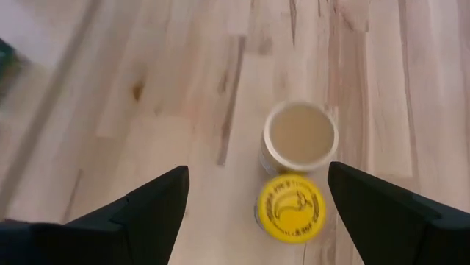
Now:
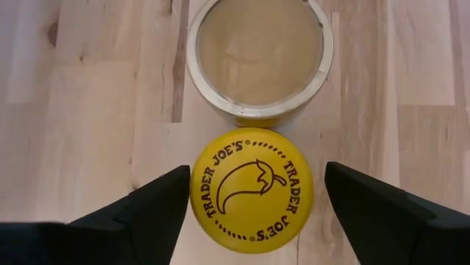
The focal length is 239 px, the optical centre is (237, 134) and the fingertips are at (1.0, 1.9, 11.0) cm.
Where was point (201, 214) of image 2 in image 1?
[265, 217]
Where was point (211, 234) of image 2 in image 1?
[268, 229]
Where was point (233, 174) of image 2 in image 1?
[284, 198]
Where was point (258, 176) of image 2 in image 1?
[297, 200]
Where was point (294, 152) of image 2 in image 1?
[317, 190]
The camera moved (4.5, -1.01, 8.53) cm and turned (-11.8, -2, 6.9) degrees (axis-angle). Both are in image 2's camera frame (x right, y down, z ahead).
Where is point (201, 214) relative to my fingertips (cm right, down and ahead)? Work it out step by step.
Match in image 1: (265, 217)
Lens distortion: small
With the camera's turn undone = (265, 217) rotated by (11.8, 2, -6.9) degrees = (279, 161)
Parallax in x = 279 - 201 = 78 px
Pixels from centre = 279 - 237 = 42 px
Depth = (focal length * move right - pixels from centre * move ahead) / parallax = (239 * 4.5 - 42 * 8.53) / 78 = (1075.5 - 358.26) / 78 = 717.24 / 78 = 9.2 cm
Right of the camera = (x - centre x) * depth / focal length = (201 - 237) * 9.2 / 239 = -1.4 cm
Down from the camera = (y - centre y) * depth / focal length = (214 - 134) * 9.2 / 239 = 3.1 cm
Offset = (right, down, depth) - fingertips = (-1.4, 3.1, 9.2) - (1.0, 1.9, 11.0) = (-2.4, 1.2, -1.8) cm
Between the fingers? maybe
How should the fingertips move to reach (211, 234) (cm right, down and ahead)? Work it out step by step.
Match in image 1: (268, 229)
Lens distortion: small
With the camera's turn undone = (268, 229) rotated by (11.8, 2, -6.9) degrees = (282, 172)
Parallax in x = 282 - 211 = 71 px
Pixels from centre = 282 - 237 = 45 px
Depth = (focal length * move right - pixels from centre * move ahead) / parallax = (239 * 4.5 - 45 * 8.53) / 71 = (1075.5 - 383.85) / 71 = 691.65 / 71 = 9.7 cm
Right of the camera = (x - centre x) * depth / focal length = (211 - 237) * 9.7 / 239 = -1.1 cm
Down from the camera = (y - centre y) * depth / focal length = (234 - 134) * 9.7 / 239 = 4.1 cm
Offset = (right, down, depth) - fingertips = (-1.1, 4.1, 9.7) - (1.0, 1.9, 11.0) = (-2.1, 2.2, -1.3) cm
Between the fingers? maybe
